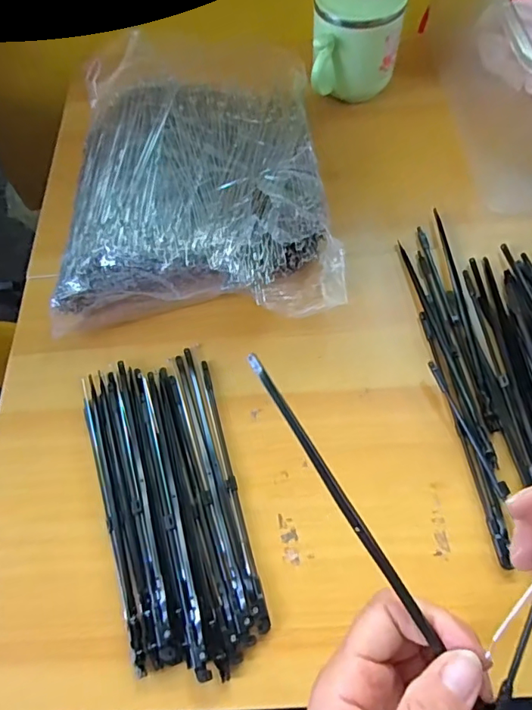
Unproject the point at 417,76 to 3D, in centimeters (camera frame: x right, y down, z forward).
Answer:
(15.1, -27.7, 49.0)

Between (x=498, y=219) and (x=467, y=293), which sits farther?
(x=498, y=219)

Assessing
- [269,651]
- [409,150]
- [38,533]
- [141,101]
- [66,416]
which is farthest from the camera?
[409,150]

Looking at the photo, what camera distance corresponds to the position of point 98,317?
14.64 inches

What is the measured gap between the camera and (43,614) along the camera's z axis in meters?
0.291

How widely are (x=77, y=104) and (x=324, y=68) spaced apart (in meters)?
0.246

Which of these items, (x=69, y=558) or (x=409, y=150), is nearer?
(x=69, y=558)

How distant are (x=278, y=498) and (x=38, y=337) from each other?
0.723 ft

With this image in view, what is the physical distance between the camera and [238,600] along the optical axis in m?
0.286

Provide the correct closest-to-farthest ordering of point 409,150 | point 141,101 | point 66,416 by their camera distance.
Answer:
point 66,416 → point 141,101 → point 409,150

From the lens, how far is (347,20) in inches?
16.58

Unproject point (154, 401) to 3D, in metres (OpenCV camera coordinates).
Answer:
(-0.078, 0.033, 0.344)

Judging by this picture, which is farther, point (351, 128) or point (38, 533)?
point (351, 128)

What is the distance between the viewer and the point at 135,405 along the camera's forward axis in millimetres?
342

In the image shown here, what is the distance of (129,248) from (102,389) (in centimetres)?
10.0

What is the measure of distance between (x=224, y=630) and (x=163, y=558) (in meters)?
0.053

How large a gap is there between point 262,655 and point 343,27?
477 millimetres

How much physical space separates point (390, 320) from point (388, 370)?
1.64 inches

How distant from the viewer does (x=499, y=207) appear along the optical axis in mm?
412

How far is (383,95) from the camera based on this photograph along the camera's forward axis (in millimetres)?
492

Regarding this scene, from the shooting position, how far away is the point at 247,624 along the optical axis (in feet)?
0.916

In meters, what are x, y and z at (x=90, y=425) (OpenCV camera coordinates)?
(-0.120, 0.048, 0.338)

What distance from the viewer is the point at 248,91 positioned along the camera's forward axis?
41.8cm
